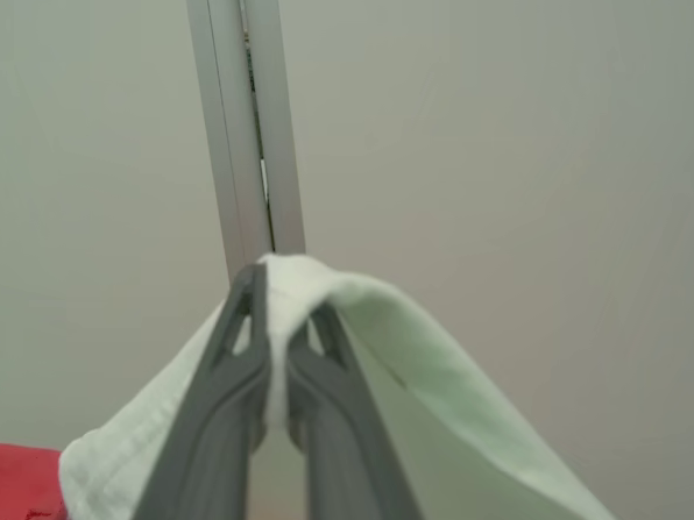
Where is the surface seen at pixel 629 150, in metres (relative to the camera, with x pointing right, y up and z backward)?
(0.188, 0.074, -0.405)

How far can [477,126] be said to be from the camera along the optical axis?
16.95 inches

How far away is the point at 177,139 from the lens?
0.50 meters

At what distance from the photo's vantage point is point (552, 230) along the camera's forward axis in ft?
1.44

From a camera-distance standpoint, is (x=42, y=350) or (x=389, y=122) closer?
(x=389, y=122)

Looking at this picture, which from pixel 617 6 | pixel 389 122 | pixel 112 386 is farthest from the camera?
pixel 112 386

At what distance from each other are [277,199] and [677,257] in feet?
0.99

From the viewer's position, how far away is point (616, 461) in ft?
1.56

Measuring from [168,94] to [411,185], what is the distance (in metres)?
0.23

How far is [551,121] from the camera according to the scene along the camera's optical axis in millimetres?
415

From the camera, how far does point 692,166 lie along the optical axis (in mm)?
397

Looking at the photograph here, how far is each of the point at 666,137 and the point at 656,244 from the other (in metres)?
0.07

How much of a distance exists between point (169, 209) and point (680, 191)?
40.6 centimetres

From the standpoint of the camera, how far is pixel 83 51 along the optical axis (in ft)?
1.65

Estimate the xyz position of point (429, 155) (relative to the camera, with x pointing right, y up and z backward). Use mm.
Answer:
(62, 80, -448)

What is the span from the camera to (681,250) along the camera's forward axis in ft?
1.36

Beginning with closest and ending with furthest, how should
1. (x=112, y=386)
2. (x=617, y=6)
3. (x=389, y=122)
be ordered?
1. (x=617, y=6)
2. (x=389, y=122)
3. (x=112, y=386)

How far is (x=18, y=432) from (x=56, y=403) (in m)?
0.09

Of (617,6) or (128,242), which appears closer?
(617,6)

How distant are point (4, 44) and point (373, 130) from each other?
0.38m

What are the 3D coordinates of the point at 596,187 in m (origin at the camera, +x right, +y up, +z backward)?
(0.172, 0.051, -0.419)

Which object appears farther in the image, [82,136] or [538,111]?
[82,136]

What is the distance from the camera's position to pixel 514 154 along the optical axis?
42.8 centimetres
